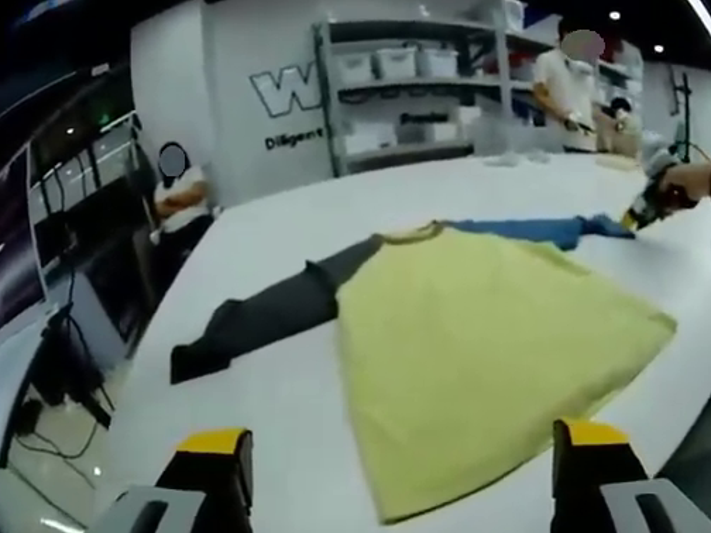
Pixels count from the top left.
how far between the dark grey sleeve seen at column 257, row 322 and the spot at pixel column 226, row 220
About 0.671 m, straight-line.

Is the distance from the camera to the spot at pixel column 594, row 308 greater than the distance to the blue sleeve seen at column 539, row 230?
No

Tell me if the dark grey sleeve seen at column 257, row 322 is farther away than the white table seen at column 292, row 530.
Yes

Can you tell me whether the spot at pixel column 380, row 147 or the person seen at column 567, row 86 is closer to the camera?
That's the person seen at column 567, row 86.

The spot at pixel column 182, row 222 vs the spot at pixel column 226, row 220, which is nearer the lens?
Closer: the spot at pixel column 226, row 220

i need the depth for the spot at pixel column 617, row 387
Its depth is about 0.171 m.

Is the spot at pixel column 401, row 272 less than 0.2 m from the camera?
No

